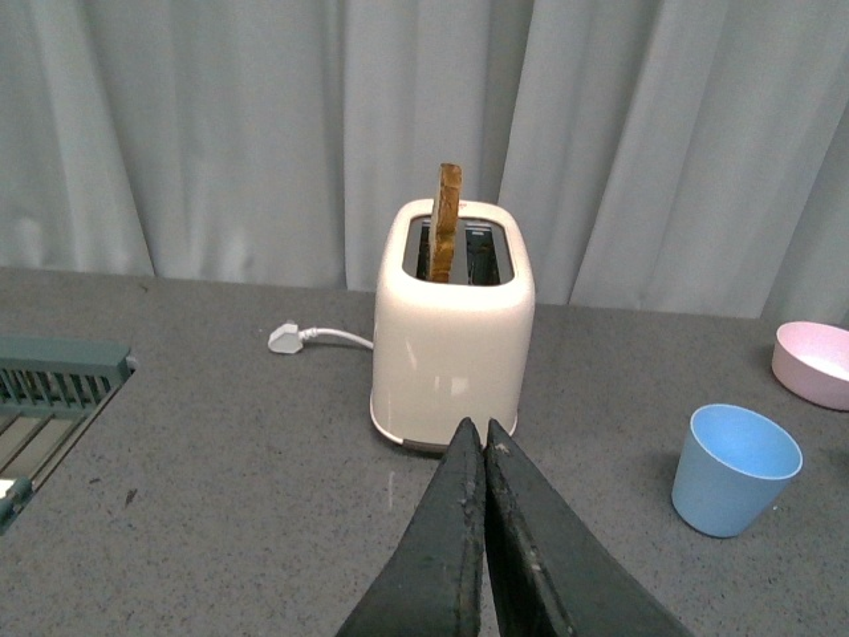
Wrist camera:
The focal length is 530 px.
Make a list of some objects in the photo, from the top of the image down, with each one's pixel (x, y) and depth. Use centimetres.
- bread slice: [445, 214]; 38.8 cm
- white toaster: [445, 354]; 41.2 cm
- pink cup: [811, 360]; 63.3 cm
- green dish rack: [52, 390]; 59.1 cm
- blue cup: [735, 461]; 42.8 cm

